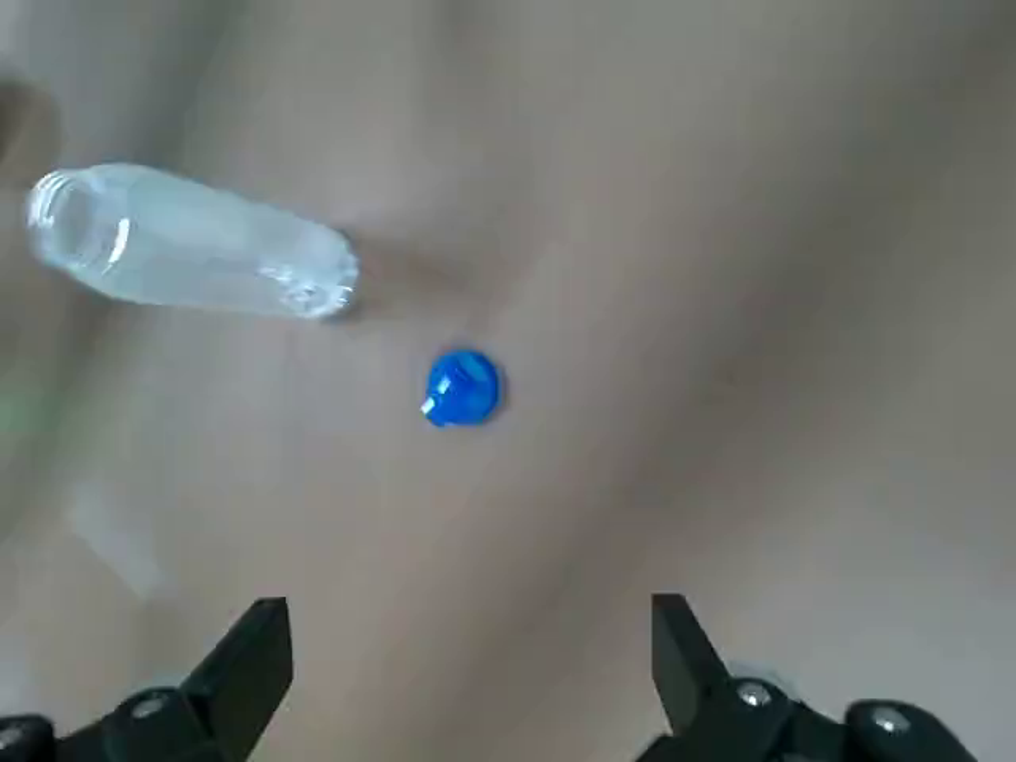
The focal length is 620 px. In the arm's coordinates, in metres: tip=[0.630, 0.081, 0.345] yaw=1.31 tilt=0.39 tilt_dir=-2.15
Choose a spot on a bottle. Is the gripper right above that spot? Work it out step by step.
Bottle: pixel (150, 237)
Where the gripper would land: (663, 456)
Offset right in the picture ≈ -0.272 m
Offset up in the picture ≈ 0.147 m
Picture right, in the arm's axes = (cos(yaw), sin(yaw)) = (cos(1.31), sin(1.31)) = (0.258, 0.966)
Picture up, in the arm's axes = (-sin(yaw), cos(yaw)) = (-0.966, 0.258)
Move = offset right * picture right + offset up * picture up = -0.272 * (0.258, 0.966) + 0.147 * (-0.966, 0.258) = (-0.212, -0.225) m
Goal = tip + move = (0.630, 0.081) + (-0.212, -0.225) = (0.418, -0.144) m
Distance to move = sqrt((-0.212)^2 + (-0.225)^2) = 0.309 m
Lined up (within 0.02 m)? 0.309 >= 0.02, so no
